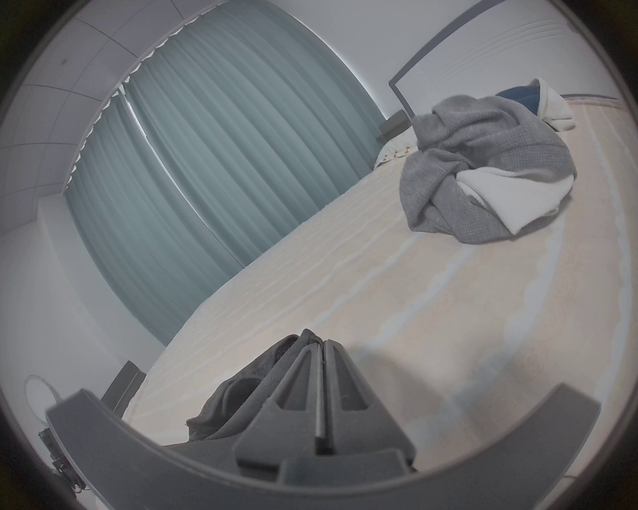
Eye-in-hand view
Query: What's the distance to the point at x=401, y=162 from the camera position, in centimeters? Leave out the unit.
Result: 63.7
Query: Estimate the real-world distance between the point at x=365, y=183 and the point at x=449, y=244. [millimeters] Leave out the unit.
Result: 738
